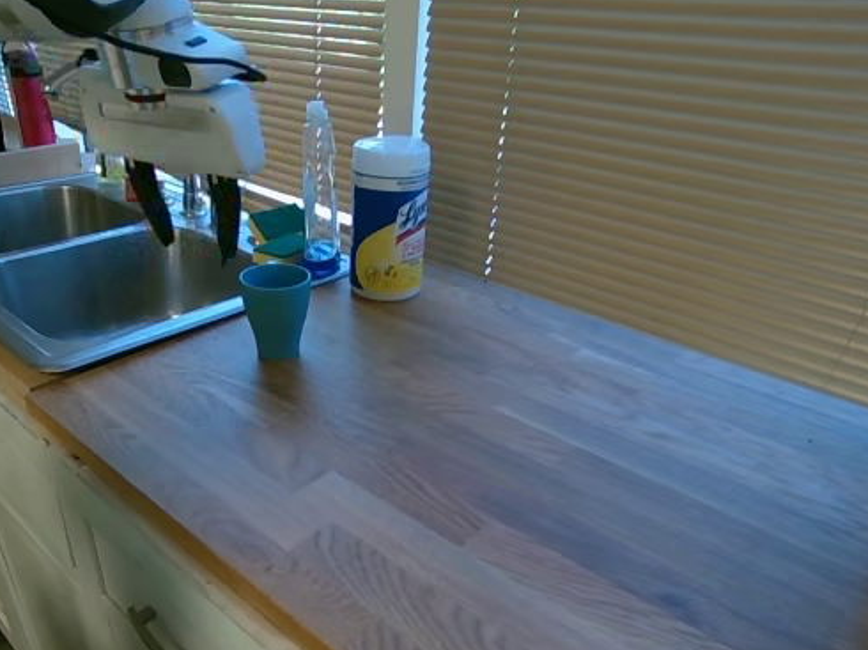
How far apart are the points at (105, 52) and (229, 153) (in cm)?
12.7
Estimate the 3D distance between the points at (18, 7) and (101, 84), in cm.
16.3
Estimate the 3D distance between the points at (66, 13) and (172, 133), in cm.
15.7
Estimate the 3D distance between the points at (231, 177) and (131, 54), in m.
0.13
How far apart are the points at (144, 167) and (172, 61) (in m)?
0.15
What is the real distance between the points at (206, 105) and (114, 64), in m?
0.09
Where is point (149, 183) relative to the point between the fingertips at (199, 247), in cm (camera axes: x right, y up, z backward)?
-4.4, 5.8, 2.8
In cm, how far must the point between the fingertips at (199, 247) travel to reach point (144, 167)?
9.3
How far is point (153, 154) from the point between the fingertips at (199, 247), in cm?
10.5
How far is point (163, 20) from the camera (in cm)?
56.4
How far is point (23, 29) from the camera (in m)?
0.50
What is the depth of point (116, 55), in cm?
57.7
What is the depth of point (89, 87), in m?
0.65
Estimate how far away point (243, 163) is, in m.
0.60
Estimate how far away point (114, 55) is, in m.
0.58
